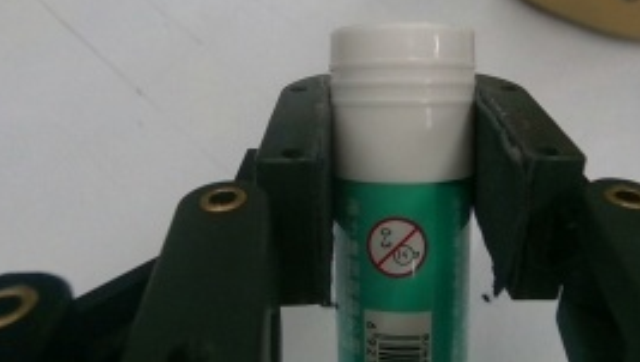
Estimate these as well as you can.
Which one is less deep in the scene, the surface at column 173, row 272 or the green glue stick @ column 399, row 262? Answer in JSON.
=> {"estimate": "surface at column 173, row 272"}
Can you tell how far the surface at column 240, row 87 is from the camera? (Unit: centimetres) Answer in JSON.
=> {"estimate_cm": 19.7}
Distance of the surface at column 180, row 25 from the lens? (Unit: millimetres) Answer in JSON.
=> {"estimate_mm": 213}
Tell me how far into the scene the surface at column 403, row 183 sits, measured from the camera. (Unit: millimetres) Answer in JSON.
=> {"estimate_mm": 93}
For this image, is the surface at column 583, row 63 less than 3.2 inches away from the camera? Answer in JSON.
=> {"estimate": false}
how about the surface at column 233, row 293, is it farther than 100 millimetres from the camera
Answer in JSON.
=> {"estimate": false}
